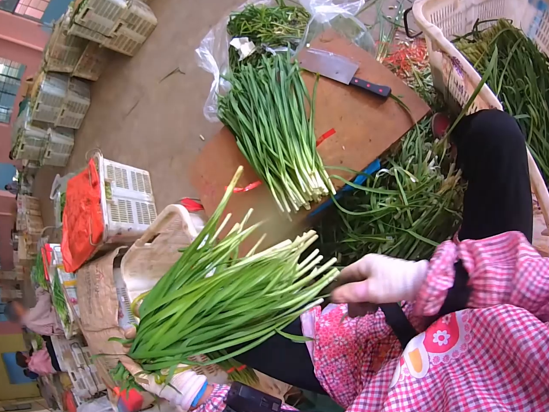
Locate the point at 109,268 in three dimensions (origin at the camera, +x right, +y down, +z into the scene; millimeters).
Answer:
(-764, 294, 1039)

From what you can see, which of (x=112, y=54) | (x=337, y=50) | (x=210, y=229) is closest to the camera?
(x=210, y=229)

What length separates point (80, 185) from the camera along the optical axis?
1.255 m

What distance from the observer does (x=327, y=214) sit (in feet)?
2.314

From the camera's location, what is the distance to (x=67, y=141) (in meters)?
2.580

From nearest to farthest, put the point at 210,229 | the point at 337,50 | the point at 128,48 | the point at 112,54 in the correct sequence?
1. the point at 210,229
2. the point at 337,50
3. the point at 128,48
4. the point at 112,54

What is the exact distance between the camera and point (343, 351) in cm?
41.2

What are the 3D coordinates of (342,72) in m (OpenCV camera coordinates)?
(0.163, -0.319, 0.566)

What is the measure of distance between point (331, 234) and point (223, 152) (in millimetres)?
380

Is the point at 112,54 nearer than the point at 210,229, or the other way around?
the point at 210,229

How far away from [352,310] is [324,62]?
22.45 inches

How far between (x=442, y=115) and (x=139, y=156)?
65.86 inches

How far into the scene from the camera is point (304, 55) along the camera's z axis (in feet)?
2.073

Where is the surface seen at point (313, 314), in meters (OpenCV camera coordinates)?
(0.074, 0.206, 0.472)

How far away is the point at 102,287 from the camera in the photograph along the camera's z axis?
3.308ft

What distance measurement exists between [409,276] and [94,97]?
3218 mm

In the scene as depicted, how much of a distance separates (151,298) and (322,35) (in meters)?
0.716

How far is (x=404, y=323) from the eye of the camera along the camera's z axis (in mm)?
363

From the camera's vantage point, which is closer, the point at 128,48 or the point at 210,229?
the point at 210,229

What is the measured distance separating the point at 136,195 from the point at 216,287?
1204 mm

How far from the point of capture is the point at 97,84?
229.2 centimetres

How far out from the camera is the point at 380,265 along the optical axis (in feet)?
1.030

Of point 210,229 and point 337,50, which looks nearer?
point 210,229
